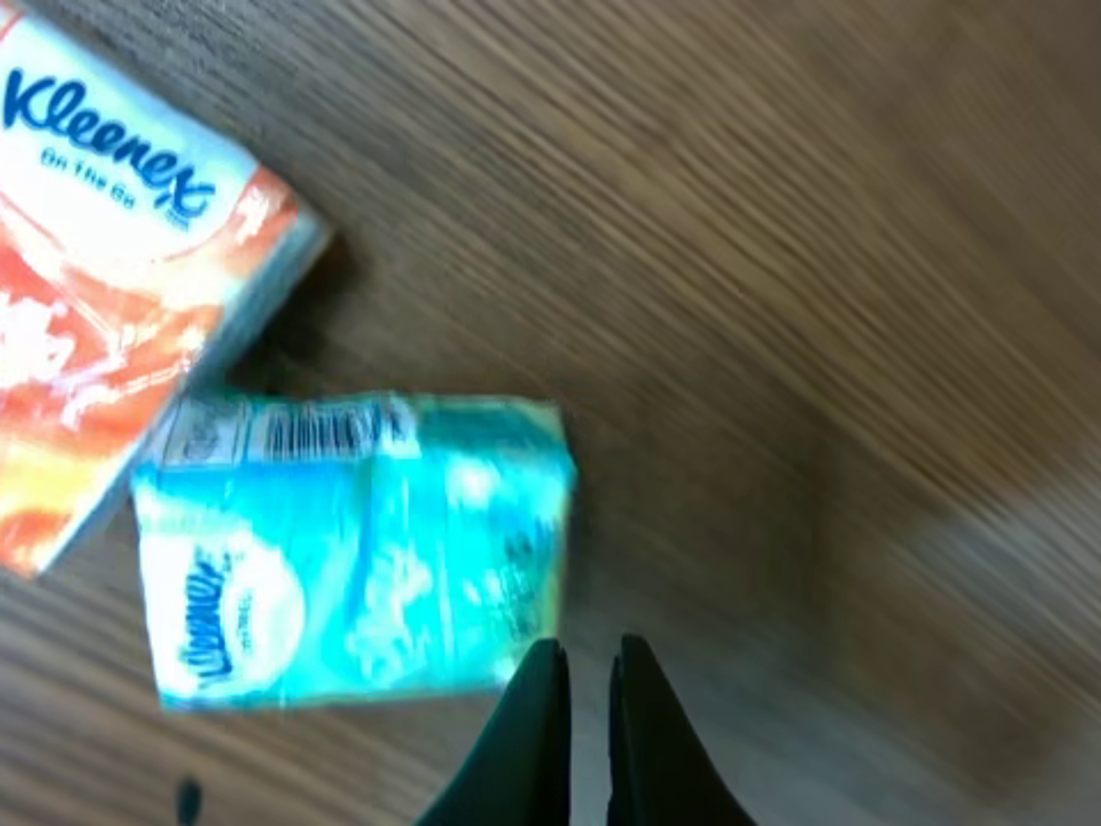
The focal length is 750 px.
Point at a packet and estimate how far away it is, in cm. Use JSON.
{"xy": [354, 517], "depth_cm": 12.1}
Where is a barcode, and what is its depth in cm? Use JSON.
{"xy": [313, 434], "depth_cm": 12.3}
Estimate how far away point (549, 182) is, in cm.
14.6
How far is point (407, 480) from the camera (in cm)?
12.3
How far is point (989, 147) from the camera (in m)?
0.16
